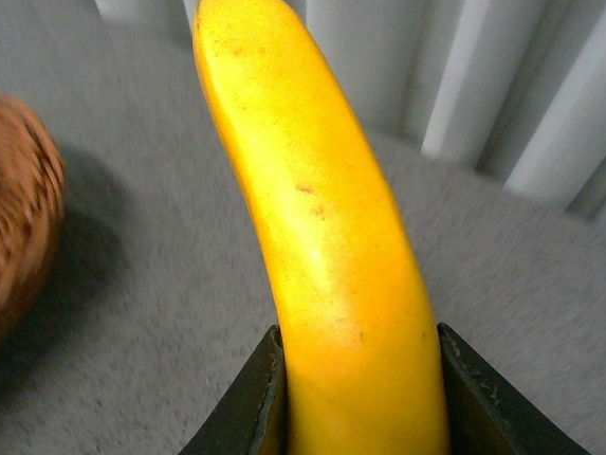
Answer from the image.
Is it the case that the point at (577, 381) lies farther from the camera than the point at (390, 85)? Return a boolean.
=> False
Is it the case that the point at (99, 49) lies farther from the camera than the point at (62, 443)? Return a boolean.
=> True
Is it the case that the point at (129, 335) lies farther from the camera than the point at (92, 58)? Return a boolean.
=> False
Find out if the point at (7, 207) is farther than 30 in from the camera
Return a boolean.
=> False
